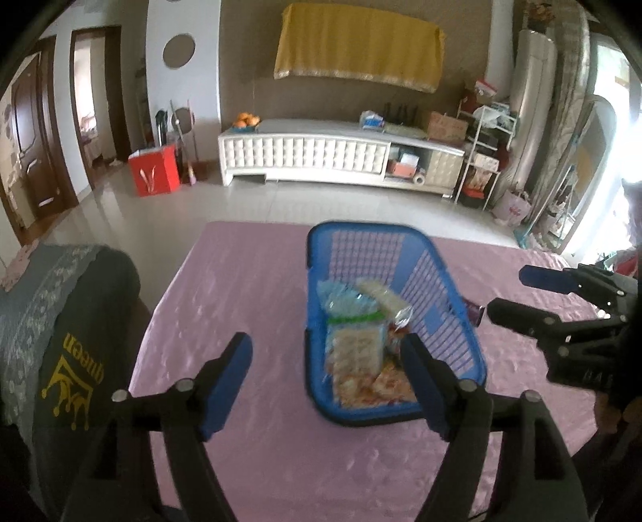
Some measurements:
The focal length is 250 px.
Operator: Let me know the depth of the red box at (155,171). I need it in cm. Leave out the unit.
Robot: 134.1
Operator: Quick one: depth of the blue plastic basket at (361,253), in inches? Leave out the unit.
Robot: 14.7
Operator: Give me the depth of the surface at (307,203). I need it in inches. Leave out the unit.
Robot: 57.5
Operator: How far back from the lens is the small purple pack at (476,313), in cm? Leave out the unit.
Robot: 39.5
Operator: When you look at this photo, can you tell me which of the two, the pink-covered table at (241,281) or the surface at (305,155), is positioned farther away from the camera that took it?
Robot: surface at (305,155)
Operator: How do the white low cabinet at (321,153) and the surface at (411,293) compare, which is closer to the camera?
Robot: surface at (411,293)
